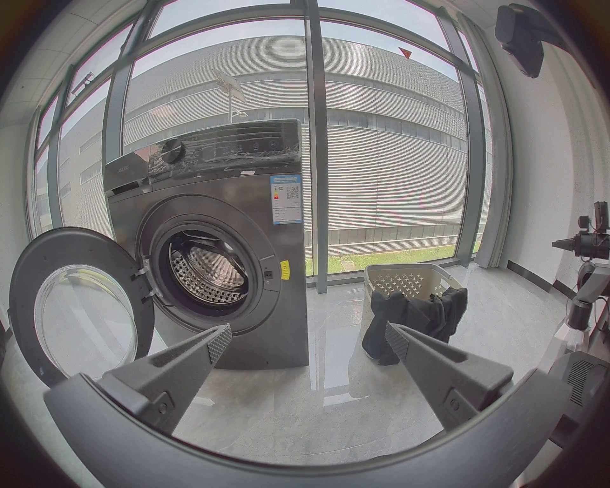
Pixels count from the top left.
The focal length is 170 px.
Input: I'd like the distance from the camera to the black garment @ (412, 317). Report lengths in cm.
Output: 43.0 cm
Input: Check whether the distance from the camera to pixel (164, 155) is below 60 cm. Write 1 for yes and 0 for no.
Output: 1
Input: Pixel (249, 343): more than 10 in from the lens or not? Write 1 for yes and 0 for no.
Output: 1
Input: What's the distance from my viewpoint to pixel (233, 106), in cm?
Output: 76.1 cm
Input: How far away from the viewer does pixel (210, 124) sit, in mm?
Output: 781 mm
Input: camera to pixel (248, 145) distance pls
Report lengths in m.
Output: 0.305 m
